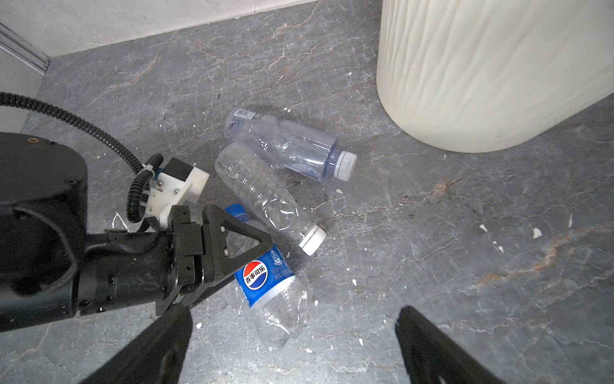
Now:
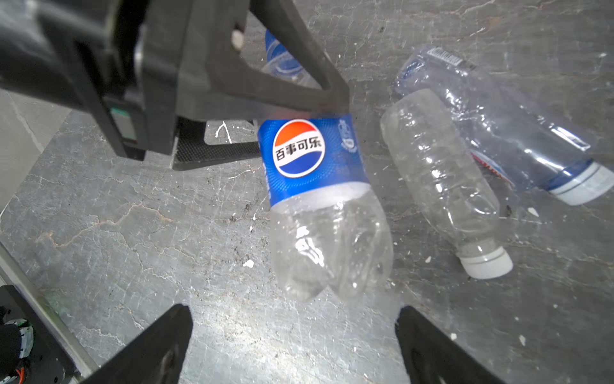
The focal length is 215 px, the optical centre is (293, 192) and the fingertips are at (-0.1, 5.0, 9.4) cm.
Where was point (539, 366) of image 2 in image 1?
[367, 294]
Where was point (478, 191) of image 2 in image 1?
[282, 199]
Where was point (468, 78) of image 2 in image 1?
[260, 124]
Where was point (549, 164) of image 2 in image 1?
[319, 163]
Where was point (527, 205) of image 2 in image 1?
[335, 188]
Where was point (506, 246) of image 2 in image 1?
[329, 223]
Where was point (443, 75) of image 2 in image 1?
[248, 125]
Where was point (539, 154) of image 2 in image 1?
[311, 159]
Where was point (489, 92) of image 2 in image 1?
[274, 130]
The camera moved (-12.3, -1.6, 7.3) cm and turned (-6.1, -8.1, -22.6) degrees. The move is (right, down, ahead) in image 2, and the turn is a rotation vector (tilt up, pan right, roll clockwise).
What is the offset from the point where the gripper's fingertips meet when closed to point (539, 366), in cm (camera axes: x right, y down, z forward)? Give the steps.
In image 1: (367, 294)
Lens distortion: small
Without the rotation = (367, 294) rotated by (6.1, 8.1, 22.6) degrees = (356, 297)
Parallax in x = 356 - 539 = -183 px
Pixels from centre = 356 - 293 = 63 px
Depth = (focal length · move right - pixels from centre · move ahead) / parallax = (215 · (-12.3) - 63 · 7.3) / (-183) = (-2644.5 - 459.9) / (-183) = -3104.4 / (-183) = 17.0 cm
Right of the camera ≈ 19.5 cm
Down from the camera ≈ 12.9 cm
From the fingertips = (right, down, depth) - fingertips = (19.5, 12.9, 17.0) - (-0.1, 5.0, 9.4) = (19.6, 7.9, 7.6) cm
Would closing now pinch that exact spot? no
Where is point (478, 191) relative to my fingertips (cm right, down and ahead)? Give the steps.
In image 1: (282, 199)
Lens distortion: small
Without the rotation = (282, 199) rotated by (6.1, 8.1, 22.6) degrees = (314, 178)
Parallax in x = 314 - 478 = -164 px
Pixels from centre = 314 - 293 = 21 px
Depth = (focal length · move right - pixels from centre · move ahead) / parallax = (215 · (-12.3) - 21 · 7.3) / (-164) = (-2644.5 - 153.3) / (-164) = -2797.8 / (-164) = 17.1 cm
Right of the camera = (x - centre x) · depth / focal length = (478 - 293) · 17.1 / 215 = 14.7 cm
Down from the camera = (y - centre y) · depth / focal length = (191 - 192) · 17.1 / 215 = -0.1 cm
From the fingertips = (right, down, depth) - fingertips = (14.7, -0.1, 17.1) - (-0.1, 5.0, 9.4) = (14.8, -5.1, 7.7) cm
Would closing now pinch that exact spot? no
